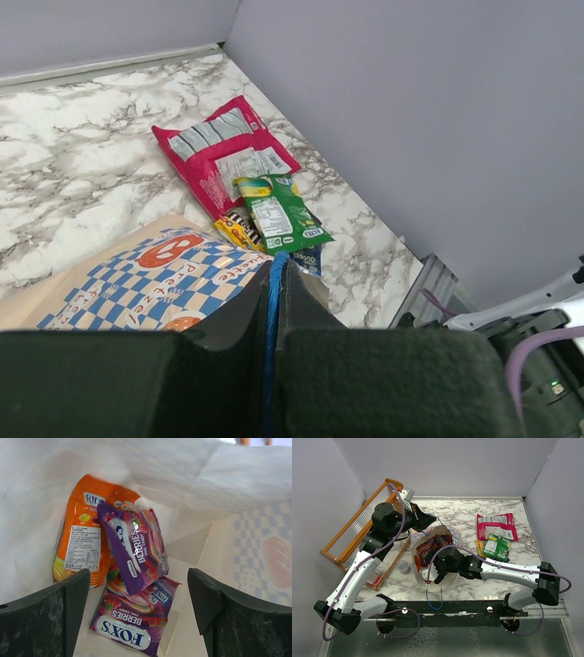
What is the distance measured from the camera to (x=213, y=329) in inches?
3.05

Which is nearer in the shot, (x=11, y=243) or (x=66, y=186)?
(x=11, y=243)

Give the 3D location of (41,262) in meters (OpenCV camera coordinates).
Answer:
(-0.322, 0.049, 0.448)

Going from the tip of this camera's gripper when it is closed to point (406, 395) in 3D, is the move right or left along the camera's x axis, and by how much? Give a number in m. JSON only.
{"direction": "right", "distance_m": 0.016}

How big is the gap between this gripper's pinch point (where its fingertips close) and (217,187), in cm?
46.7

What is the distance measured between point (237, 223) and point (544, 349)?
0.45m

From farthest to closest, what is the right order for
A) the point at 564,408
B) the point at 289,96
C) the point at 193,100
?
the point at 289,96 → the point at 193,100 → the point at 564,408

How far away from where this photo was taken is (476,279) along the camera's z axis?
819 millimetres

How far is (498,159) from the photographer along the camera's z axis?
0.68 m

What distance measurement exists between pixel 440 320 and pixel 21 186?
782 mm

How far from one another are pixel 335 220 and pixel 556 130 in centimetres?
42.4

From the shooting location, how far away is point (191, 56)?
80.3 cm

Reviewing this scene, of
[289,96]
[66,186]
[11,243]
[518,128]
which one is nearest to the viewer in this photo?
[11,243]

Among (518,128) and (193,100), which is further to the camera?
(193,100)

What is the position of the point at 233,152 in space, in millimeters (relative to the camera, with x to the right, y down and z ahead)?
(-108, -124, 623)

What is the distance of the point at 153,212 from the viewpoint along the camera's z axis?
562 mm

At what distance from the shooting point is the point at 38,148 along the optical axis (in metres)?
0.52

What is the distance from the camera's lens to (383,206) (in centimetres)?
86.8

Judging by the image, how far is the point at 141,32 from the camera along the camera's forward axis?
2.254ft

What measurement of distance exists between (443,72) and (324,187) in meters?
0.32

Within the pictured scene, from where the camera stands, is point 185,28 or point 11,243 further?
point 185,28

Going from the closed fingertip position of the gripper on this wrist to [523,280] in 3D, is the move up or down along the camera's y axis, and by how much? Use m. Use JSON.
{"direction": "down", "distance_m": 0.103}

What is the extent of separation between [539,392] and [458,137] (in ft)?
1.87

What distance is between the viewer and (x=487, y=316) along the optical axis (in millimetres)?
488

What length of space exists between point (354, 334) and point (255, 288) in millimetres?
78

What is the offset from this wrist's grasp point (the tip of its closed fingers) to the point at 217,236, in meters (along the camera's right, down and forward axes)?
(-0.122, 0.003, 0.447)

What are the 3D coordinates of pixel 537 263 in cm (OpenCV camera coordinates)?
(49.7, 8.1, 72.6)
